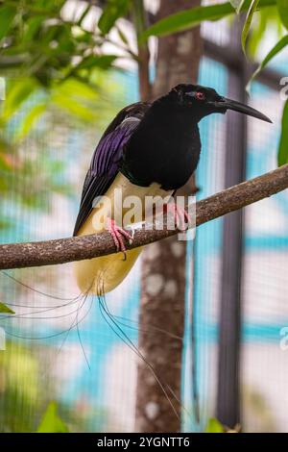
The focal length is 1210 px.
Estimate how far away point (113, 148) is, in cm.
132.7
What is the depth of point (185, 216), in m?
1.324
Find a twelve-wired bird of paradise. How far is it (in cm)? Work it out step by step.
Pixel: (143, 168)
Edge pixels: (76, 276), (197, 86)
Size in pixels = sqrt((197 - 76)^2 + (276 - 86)^2) = 225 px
Actual size ≈ 24.5 cm
Distance from the camera = focal length * actual size / size in pixels = 1210 * 24.5 / 225 = 131.8 cm
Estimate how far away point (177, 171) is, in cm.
128.6
